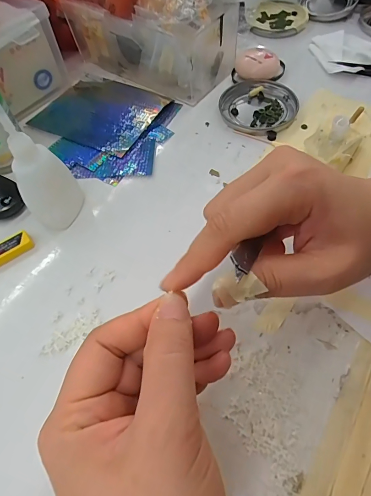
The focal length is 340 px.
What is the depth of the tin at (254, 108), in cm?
35.6
